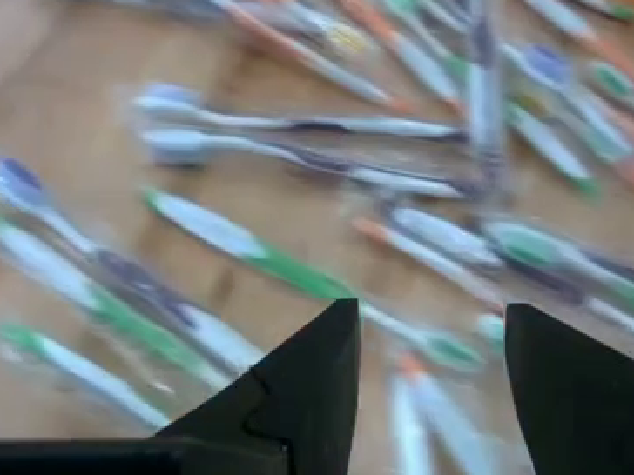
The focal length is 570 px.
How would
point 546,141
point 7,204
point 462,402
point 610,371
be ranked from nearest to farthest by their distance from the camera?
point 610,371 < point 462,402 < point 7,204 < point 546,141

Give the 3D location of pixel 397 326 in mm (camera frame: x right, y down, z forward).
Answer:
(40, 43, 271)

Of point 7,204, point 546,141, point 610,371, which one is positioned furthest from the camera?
point 546,141

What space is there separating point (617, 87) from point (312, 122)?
0.199 meters

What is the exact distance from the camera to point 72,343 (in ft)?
0.852

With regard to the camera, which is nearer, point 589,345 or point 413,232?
point 589,345

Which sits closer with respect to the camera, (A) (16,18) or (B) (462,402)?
(B) (462,402)

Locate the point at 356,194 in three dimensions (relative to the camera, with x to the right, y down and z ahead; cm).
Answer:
(2.1, -2.3, 29.6)

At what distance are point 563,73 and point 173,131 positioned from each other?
23.2 centimetres

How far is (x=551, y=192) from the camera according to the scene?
30.7 centimetres

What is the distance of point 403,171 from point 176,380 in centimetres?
15.1

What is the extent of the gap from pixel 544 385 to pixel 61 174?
0.876ft

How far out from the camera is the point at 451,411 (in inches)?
10.08

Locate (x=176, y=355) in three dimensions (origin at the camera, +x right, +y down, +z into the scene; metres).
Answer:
(-0.061, 0.052, 0.258)

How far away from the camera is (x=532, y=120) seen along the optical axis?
31.4 centimetres

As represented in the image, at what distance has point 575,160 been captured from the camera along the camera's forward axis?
0.312 m

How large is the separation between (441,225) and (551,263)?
0.205ft

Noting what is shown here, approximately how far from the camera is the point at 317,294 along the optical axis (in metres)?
0.275

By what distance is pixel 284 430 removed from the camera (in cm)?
6.2

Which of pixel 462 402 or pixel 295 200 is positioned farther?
pixel 295 200

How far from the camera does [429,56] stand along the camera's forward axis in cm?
33.2

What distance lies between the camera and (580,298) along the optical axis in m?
0.281

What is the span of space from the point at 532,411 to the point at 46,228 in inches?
9.86
